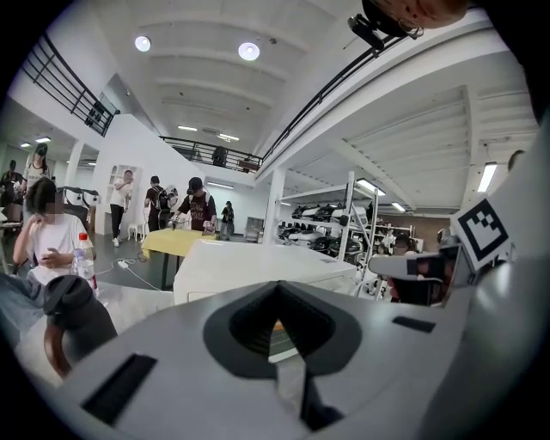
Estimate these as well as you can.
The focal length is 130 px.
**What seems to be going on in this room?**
People are standing and sitting around a workshop-like space while a gripper camera films from near a white surface, with no clear task under way yet.

**How far is the spot @ (257, 263) from where the picture was taken in cm?**
26.0 centimeters

**Hey, which is nearer the camera, the surface at (370, 222) or the surface at (233, 251)?**
the surface at (233, 251)

**How much distance separates the camera from the surface at (202, 310) in cm?**
5.6 centimeters

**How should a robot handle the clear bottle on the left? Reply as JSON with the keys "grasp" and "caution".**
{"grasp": "close gently around the middle of the body", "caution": "keep it upright and avoid squeezing hard"}

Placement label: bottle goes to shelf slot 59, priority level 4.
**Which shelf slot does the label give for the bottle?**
Slot 59

**Along the optical axis, what's the offset from the surface at (191, 278) to the surface at (259, 259) in cm?**
14.2 centimeters

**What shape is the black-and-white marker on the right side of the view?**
It is a square, tilted so that it sits at an angle.

